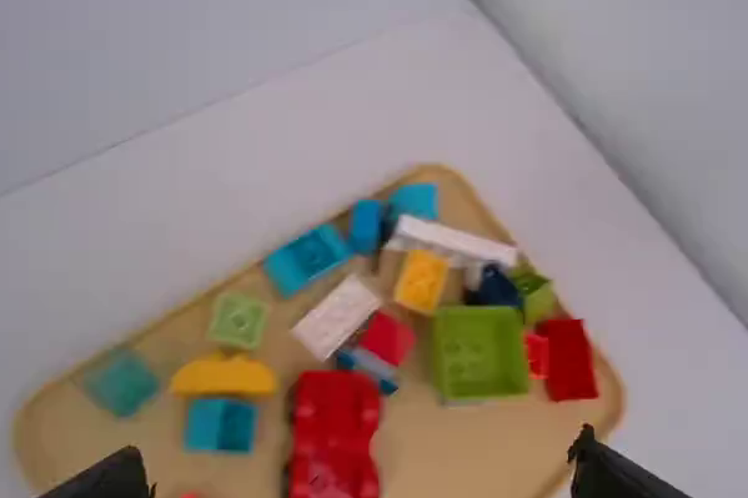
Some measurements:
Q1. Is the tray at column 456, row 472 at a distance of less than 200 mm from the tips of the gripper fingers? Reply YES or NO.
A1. NO.

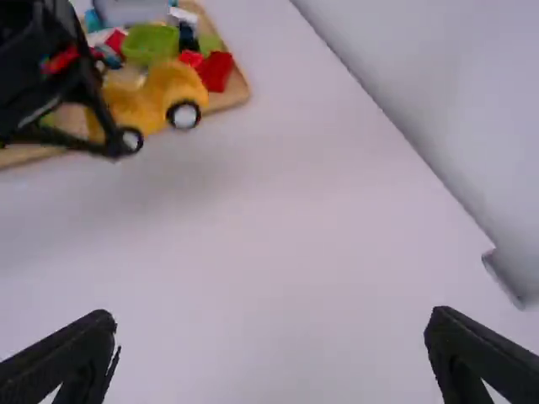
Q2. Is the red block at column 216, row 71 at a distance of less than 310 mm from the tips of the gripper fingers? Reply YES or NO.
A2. NO.

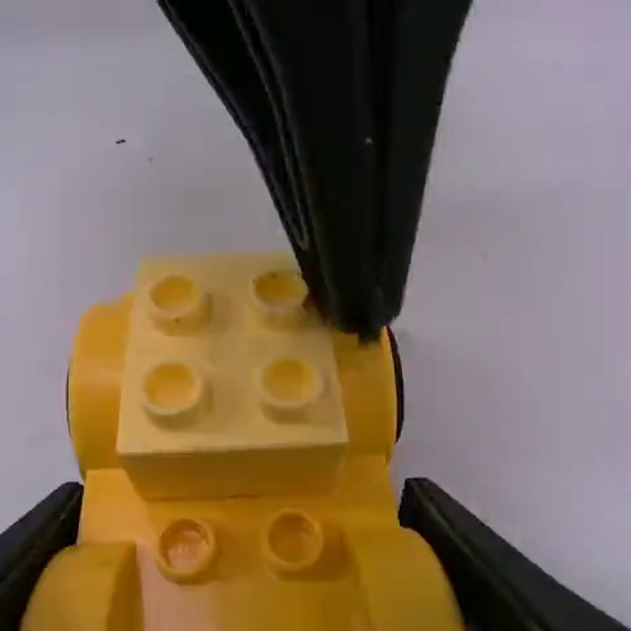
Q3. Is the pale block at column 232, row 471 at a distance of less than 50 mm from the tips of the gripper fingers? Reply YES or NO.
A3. YES.

